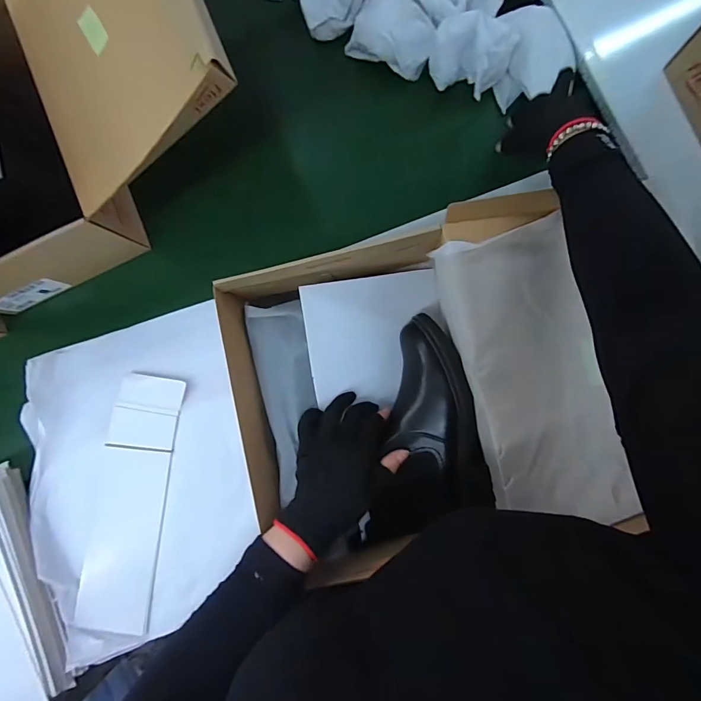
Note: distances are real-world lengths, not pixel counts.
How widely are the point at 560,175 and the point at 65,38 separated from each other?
568mm

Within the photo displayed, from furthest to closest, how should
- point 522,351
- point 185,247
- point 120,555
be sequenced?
point 185,247 > point 120,555 > point 522,351

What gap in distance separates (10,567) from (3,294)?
1.229ft

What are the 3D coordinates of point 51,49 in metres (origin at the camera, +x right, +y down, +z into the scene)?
(-0.350, -0.352, 0.459)

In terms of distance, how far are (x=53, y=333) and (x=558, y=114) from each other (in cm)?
83.2

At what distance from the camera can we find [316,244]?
2.386ft

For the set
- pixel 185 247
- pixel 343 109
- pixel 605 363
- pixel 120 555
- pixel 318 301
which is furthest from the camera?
pixel 185 247

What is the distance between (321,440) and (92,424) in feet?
1.22

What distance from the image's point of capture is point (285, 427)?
44.7 cm

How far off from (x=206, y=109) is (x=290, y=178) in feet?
1.04

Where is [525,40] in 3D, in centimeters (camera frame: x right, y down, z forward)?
(23.2, -41.0, 52.0)

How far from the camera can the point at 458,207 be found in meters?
0.39

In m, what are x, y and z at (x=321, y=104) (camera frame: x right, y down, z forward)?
(-0.046, -0.398, 0.634)

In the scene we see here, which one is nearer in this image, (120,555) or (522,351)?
(522,351)

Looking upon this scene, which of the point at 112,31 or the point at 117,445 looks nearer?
the point at 112,31

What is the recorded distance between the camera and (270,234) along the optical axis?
0.72m

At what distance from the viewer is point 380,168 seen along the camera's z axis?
2.161 ft

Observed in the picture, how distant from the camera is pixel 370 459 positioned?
432mm

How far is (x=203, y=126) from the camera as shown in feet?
2.06

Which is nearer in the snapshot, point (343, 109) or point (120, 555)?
point (120, 555)

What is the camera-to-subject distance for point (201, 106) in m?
0.38

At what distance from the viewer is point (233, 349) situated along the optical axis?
437 mm

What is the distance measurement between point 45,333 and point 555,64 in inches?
33.95
